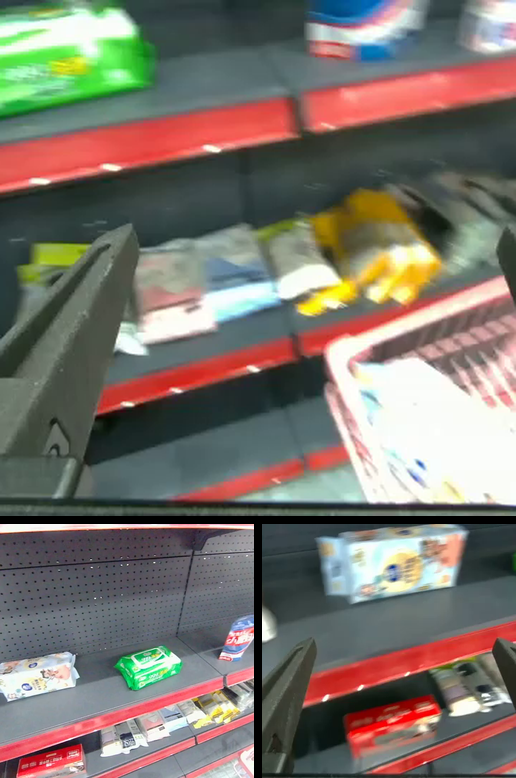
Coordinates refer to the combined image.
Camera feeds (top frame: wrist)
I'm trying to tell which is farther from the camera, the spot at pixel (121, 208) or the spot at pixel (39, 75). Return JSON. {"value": "spot at pixel (121, 208)"}
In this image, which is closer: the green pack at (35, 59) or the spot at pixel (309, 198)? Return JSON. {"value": "green pack at (35, 59)"}
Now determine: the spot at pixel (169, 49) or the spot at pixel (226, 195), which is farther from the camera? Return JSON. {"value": "spot at pixel (226, 195)"}
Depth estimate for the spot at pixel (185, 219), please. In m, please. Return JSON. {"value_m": 0.942}
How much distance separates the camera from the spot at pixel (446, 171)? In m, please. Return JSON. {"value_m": 0.977}
